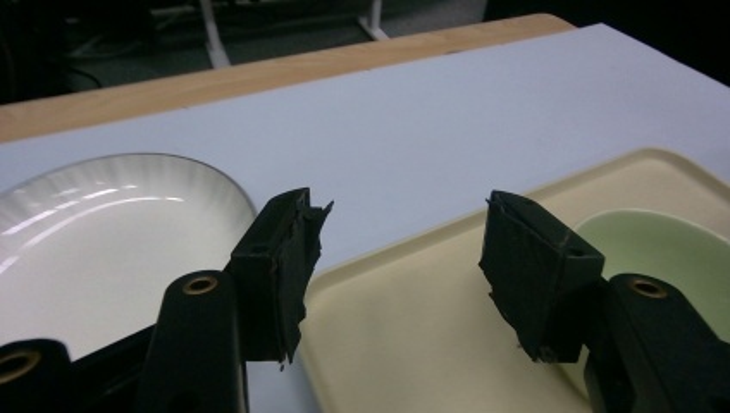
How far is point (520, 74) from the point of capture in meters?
0.44

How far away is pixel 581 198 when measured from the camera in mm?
311

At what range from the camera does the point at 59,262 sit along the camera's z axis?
0.771 feet

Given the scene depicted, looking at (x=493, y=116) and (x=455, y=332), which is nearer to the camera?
(x=455, y=332)

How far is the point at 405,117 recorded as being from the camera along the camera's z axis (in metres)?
0.37

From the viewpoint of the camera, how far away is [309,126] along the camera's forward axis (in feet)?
1.15

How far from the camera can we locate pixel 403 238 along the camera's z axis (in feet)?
0.90

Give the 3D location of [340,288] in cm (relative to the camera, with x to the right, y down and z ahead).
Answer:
(-1.6, 5.2, 23.9)

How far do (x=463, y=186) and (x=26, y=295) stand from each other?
1.005 ft

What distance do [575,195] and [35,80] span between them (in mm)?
1482

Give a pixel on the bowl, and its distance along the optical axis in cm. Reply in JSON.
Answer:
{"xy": [663, 250], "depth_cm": 22.4}

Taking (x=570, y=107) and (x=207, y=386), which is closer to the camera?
(x=207, y=386)

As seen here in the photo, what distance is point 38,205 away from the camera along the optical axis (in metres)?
0.24

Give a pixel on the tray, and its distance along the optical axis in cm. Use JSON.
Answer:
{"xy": [405, 345], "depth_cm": 22.0}

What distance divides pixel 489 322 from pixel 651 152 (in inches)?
10.03

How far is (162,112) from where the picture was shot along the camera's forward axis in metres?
0.35

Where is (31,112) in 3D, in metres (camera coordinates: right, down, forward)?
(-0.325, -0.092, 0.362)

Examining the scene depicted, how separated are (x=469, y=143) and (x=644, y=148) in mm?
163

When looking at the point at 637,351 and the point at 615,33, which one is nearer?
the point at 637,351

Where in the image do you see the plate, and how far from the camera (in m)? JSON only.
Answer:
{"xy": [93, 233], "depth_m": 0.249}
